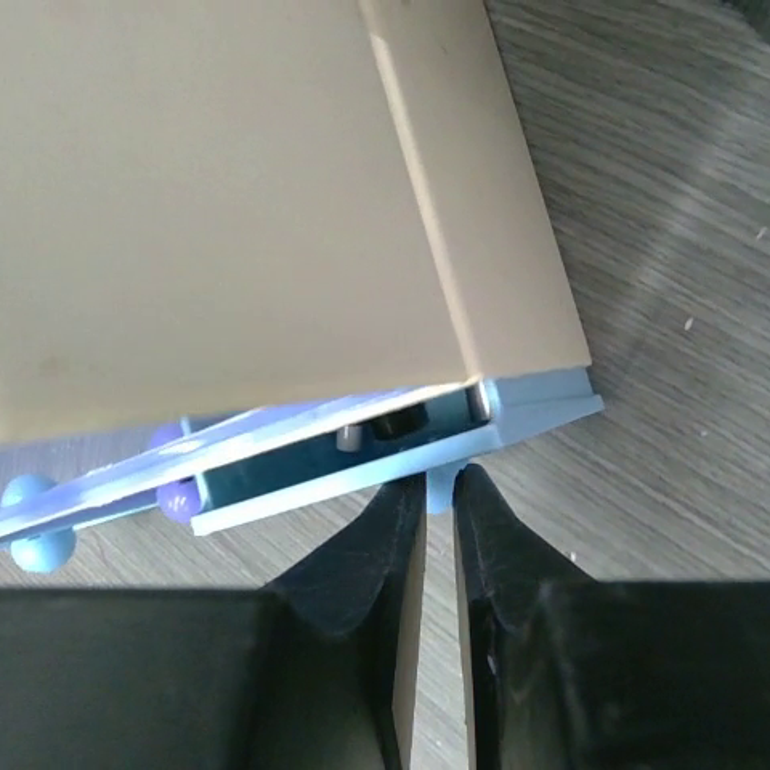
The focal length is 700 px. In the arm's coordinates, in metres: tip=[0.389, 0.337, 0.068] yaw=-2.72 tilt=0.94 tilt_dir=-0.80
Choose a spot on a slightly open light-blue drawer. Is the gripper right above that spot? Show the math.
Slightly open light-blue drawer: at (356, 466)
Where the gripper would land: (519, 455)
Gap right in the picture: about -0.008 m
Gap up in the picture: about 0.005 m
Picture right, in the arm's axes = (cos(yaw), sin(yaw)) = (cos(-2.72), sin(-2.72)) = (-0.912, -0.409)
Picture up, in the arm's axes = (-sin(yaw), cos(yaw)) = (0.409, -0.912)
Move = gap right * picture right + gap up * picture up = -0.008 * (-0.912, -0.409) + 0.005 * (0.409, -0.912) = (0.009, -0.001) m
New position = tip + move = (0.389, 0.337) + (0.009, -0.001) = (0.398, 0.336) m
Length of the move = sqrt(0.009^2 + (-0.001)^2) = 0.009 m
Lined up (within 0.02 m)? 0.009 < 0.02, so yes
